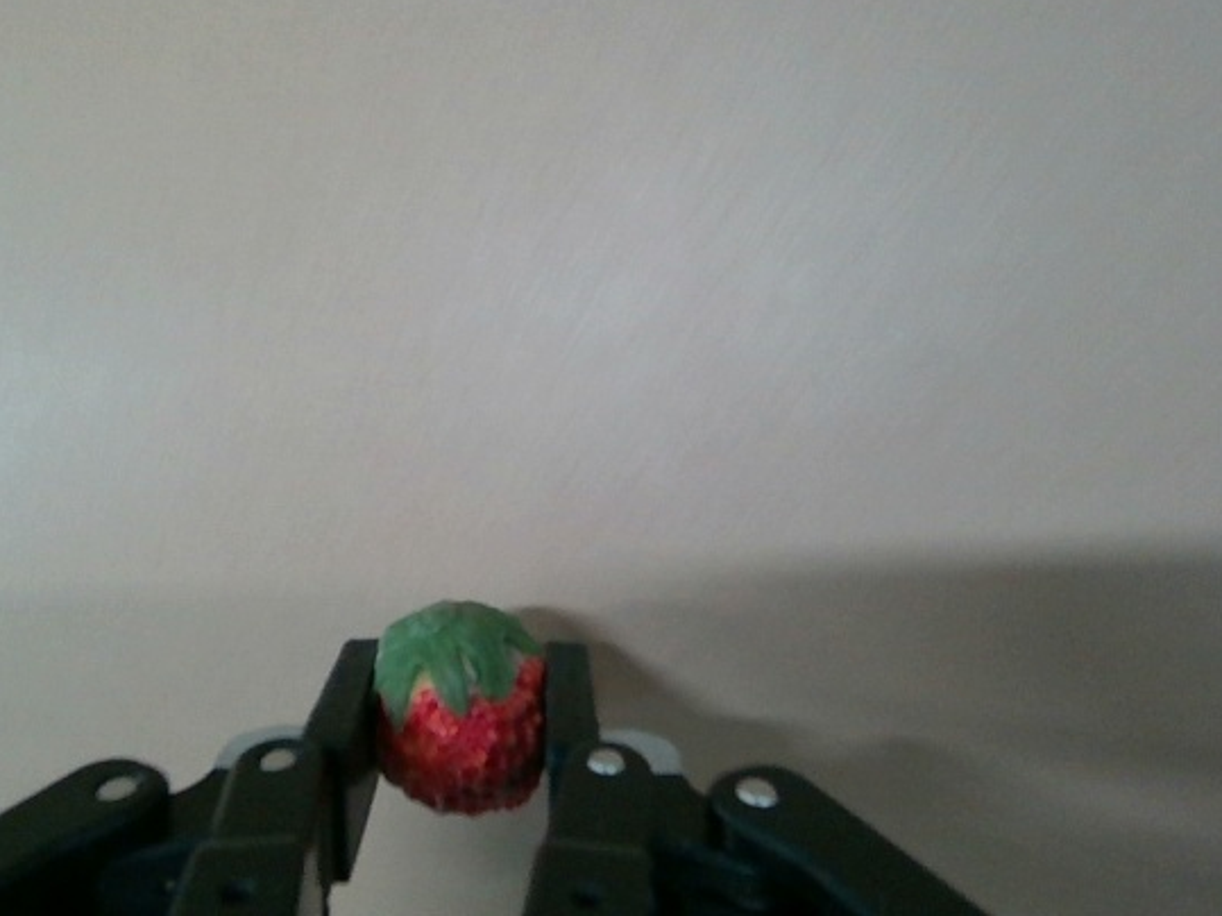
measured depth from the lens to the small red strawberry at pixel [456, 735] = 13 cm
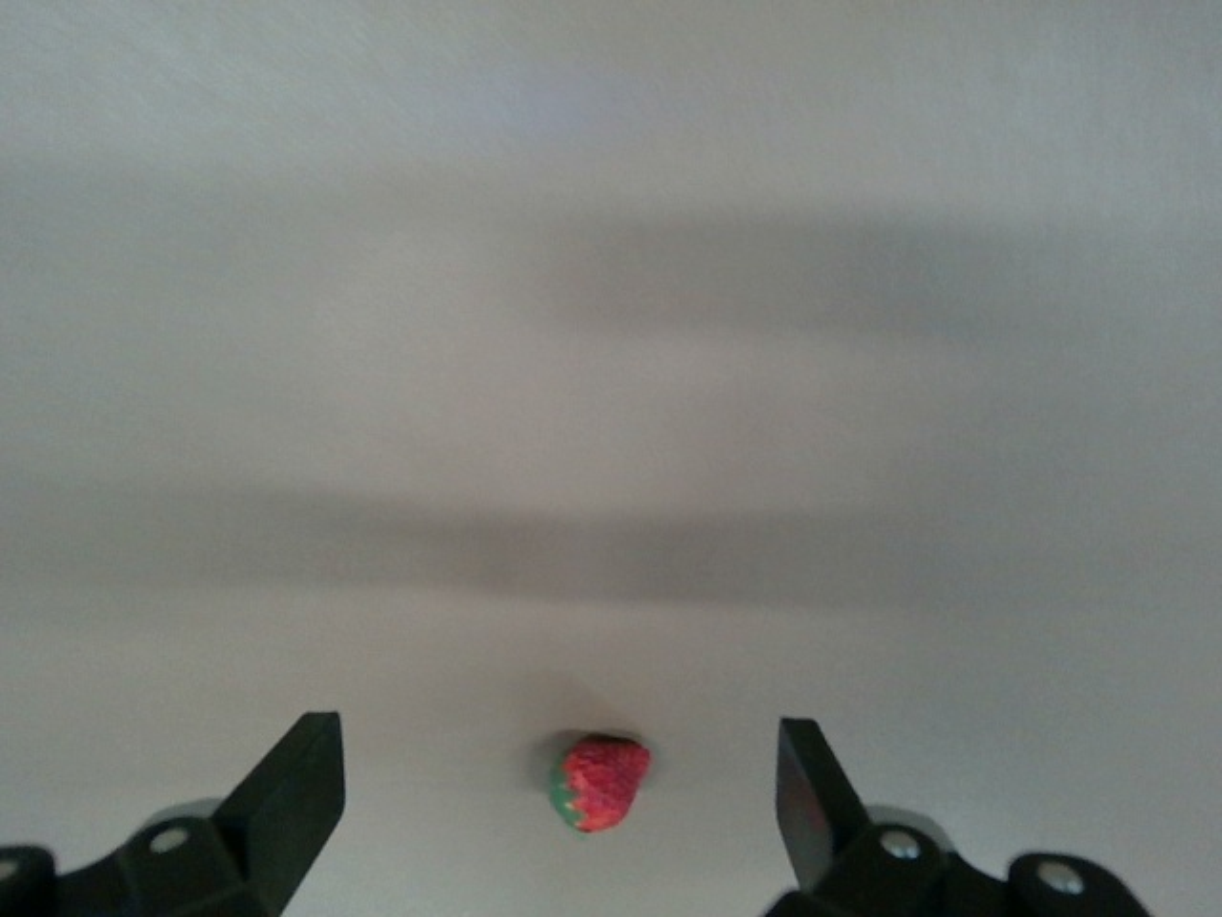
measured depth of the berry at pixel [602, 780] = 27 cm
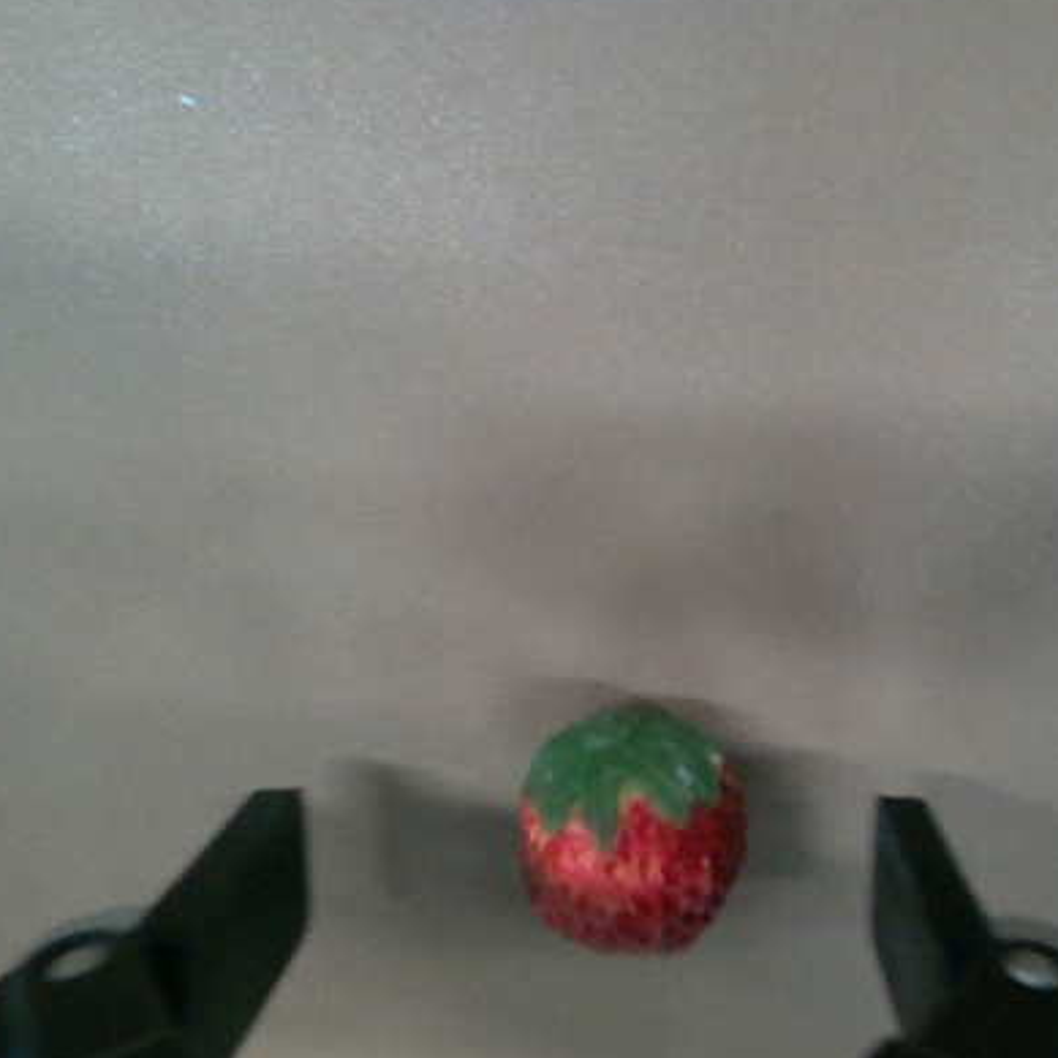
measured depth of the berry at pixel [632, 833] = 14 cm
